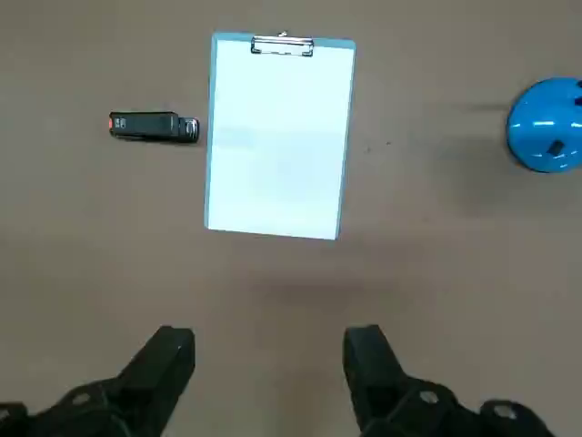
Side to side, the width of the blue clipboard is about 8.7 inches.
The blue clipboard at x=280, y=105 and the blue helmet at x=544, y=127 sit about 15.4 inches from each other.
